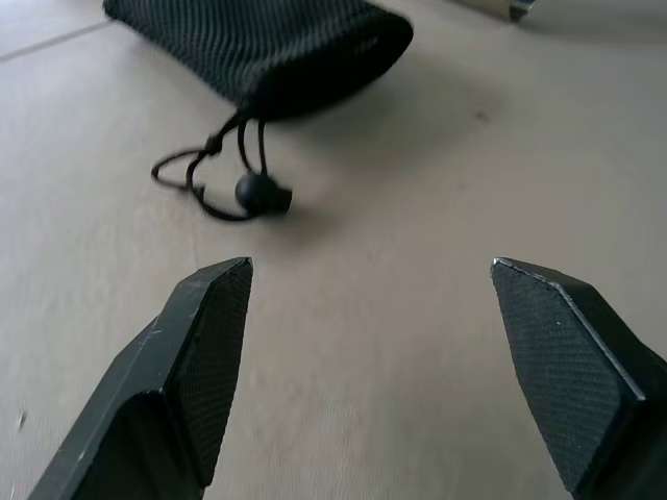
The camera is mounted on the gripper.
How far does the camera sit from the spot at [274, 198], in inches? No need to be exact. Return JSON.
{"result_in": 6}
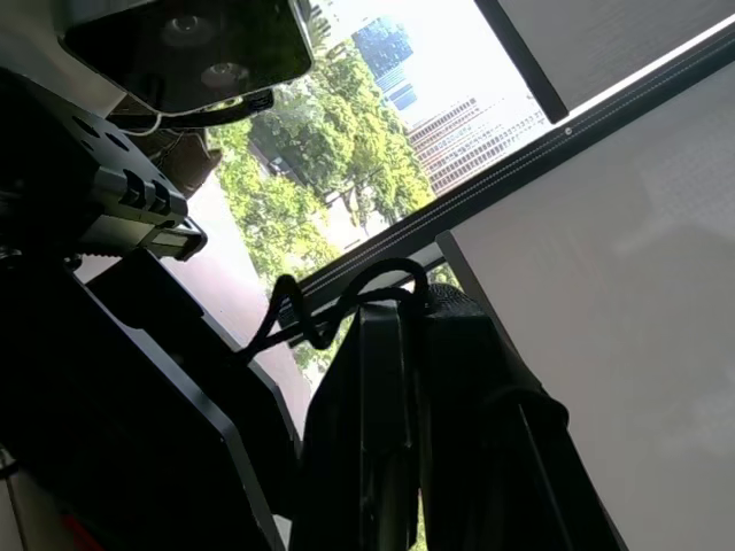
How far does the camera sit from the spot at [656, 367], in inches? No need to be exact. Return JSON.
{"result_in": 22}
